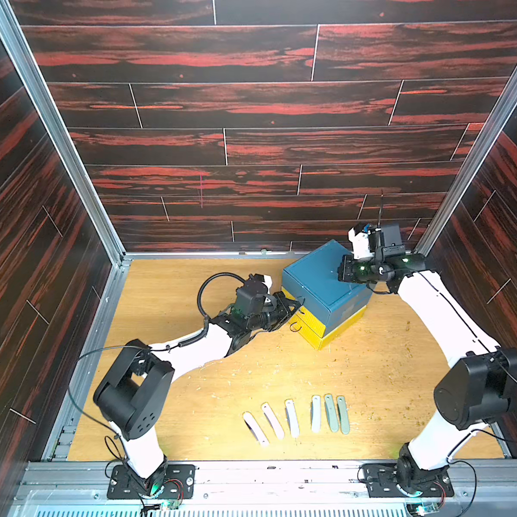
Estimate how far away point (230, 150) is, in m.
0.919
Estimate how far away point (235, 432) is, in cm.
82.5
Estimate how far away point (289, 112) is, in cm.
82.8
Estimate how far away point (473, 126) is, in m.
0.883
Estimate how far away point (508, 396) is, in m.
0.475
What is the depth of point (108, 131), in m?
0.885
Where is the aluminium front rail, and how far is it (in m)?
(511, 487), 0.748 m
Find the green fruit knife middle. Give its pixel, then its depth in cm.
(329, 408), 85.9 cm
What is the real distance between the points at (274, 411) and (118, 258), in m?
0.839
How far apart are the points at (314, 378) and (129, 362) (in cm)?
58.9
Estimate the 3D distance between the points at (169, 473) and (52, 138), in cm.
93.4
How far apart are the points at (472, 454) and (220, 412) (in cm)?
65.4
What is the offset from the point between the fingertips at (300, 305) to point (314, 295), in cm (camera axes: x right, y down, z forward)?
3.2, -2.8, -2.6
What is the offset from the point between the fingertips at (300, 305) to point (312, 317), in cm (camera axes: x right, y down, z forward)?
3.6, 3.4, 2.3
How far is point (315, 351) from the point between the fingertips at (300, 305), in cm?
19.7
